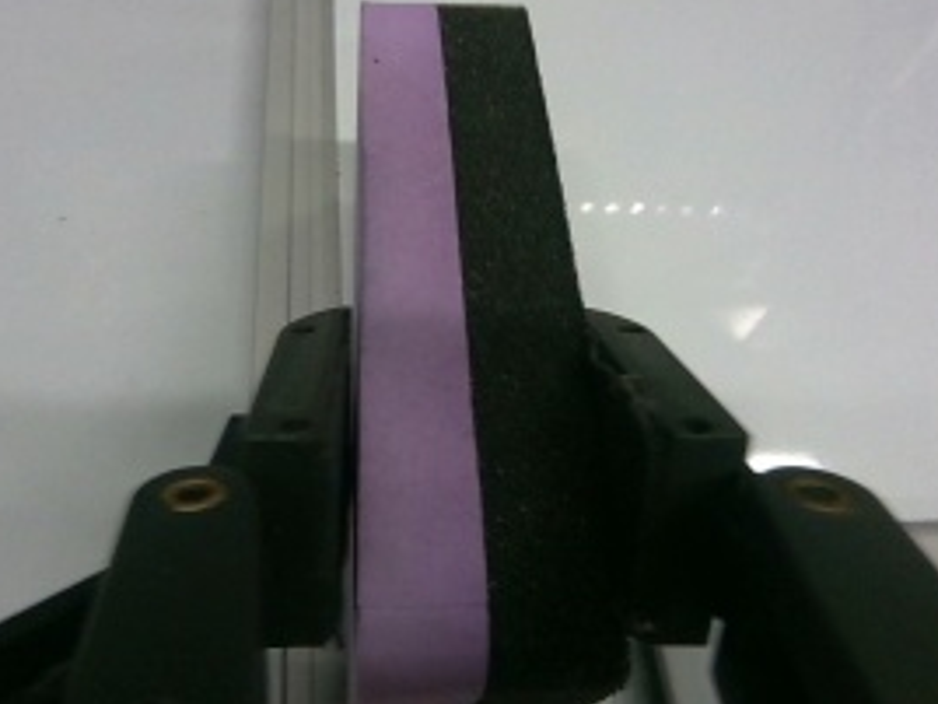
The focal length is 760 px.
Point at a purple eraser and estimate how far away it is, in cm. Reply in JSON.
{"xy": [418, 618], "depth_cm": 7.3}
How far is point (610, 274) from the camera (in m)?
0.168
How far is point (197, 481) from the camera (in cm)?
7.2
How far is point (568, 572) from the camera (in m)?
0.076
